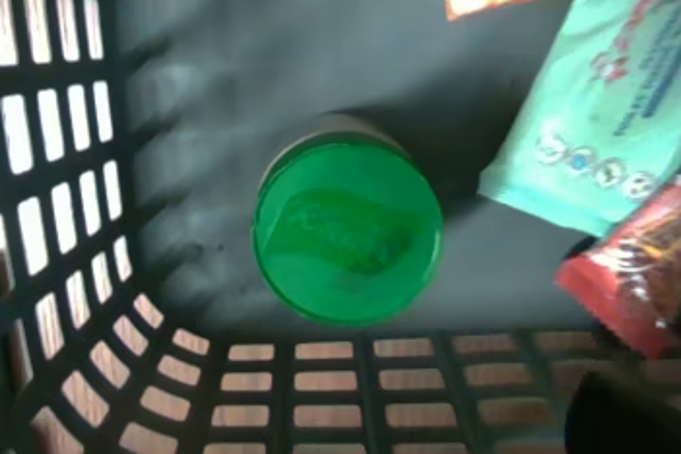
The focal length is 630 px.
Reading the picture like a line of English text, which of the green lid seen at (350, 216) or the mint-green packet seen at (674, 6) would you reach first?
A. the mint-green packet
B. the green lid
B
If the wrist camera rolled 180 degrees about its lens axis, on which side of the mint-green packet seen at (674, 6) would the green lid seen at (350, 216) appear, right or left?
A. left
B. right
B
